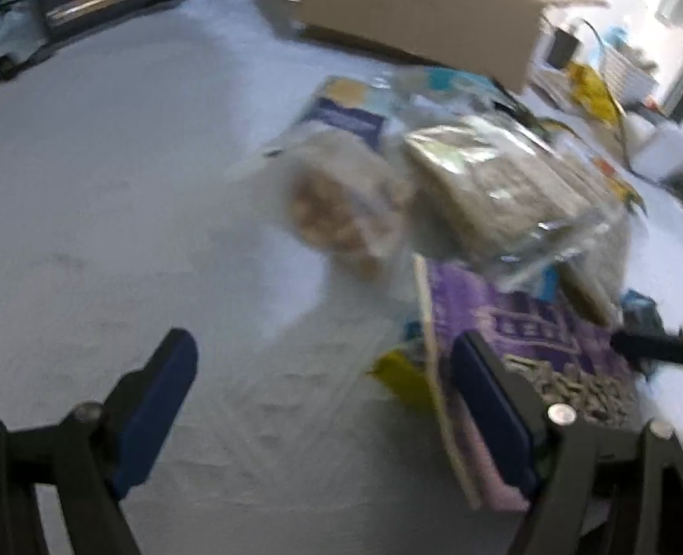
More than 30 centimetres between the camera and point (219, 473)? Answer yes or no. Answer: no
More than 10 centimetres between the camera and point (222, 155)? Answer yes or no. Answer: yes
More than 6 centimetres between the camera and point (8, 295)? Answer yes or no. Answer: yes
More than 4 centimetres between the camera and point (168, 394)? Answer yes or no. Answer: yes
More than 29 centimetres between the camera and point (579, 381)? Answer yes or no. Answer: no
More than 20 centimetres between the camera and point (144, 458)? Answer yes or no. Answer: no
